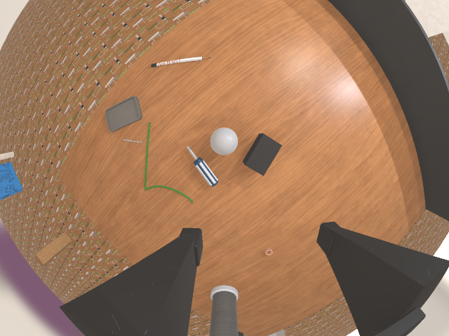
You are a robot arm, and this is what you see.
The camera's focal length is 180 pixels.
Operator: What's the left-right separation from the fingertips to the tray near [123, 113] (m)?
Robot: 0.271 m to the left
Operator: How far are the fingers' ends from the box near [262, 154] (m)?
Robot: ~0.278 m
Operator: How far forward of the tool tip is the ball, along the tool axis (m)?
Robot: ~0.265 m
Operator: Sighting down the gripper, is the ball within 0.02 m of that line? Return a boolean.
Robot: False
